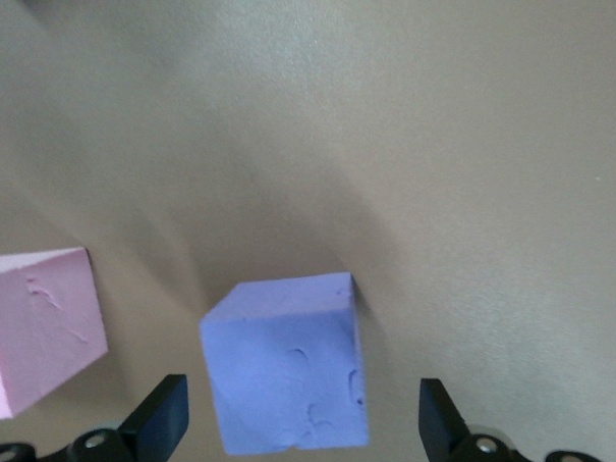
From the camera's view, is the claim 'the pink block @ 46,326 is not right of the purple block @ 285,378' mistaken? No
If the wrist rolled 180 degrees so the camera is upside down, would the purple block @ 285,378 show up to the left or right of the pink block @ 46,326? Left
